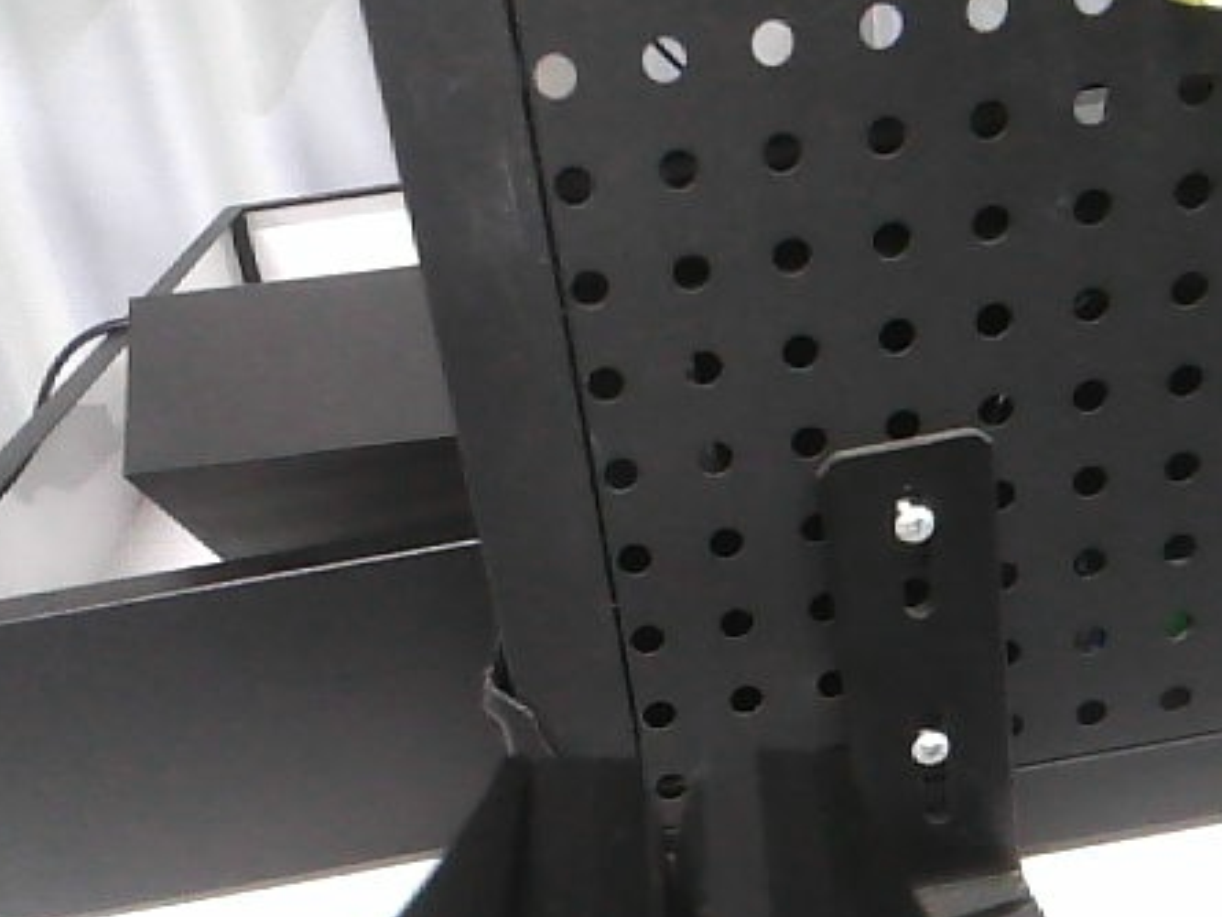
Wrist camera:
Width of the metal bracket please. 2.9 cm
At what distance from the camera does the pegboard appear? 20.8 cm
Along the viewing direction, how far away is the metal bracket? 22.9 cm
